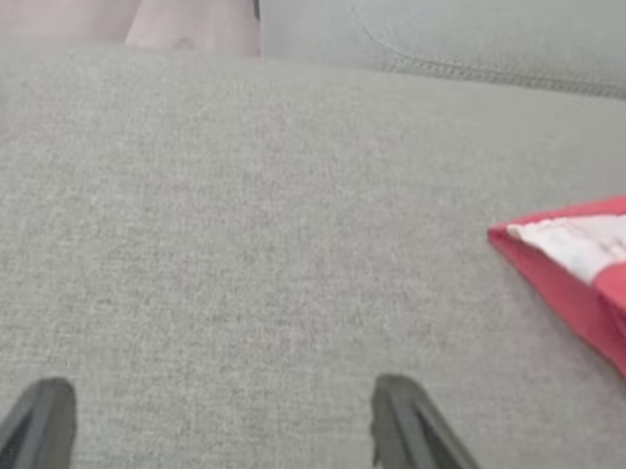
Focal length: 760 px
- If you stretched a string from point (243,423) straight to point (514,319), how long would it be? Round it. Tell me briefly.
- Looks like 9 cm.
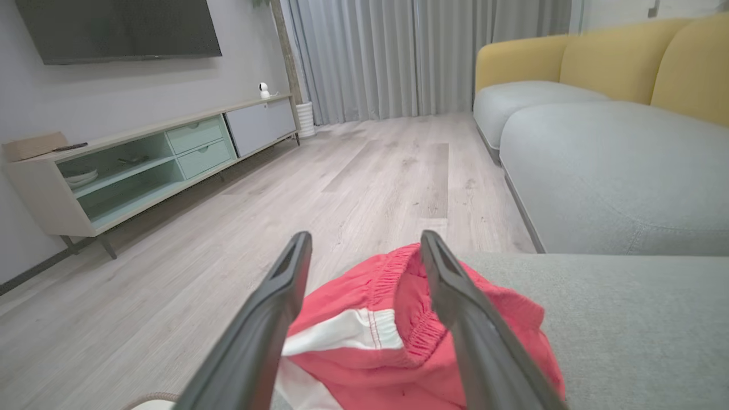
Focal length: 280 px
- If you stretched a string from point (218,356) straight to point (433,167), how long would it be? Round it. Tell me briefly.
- Looks like 180 cm.
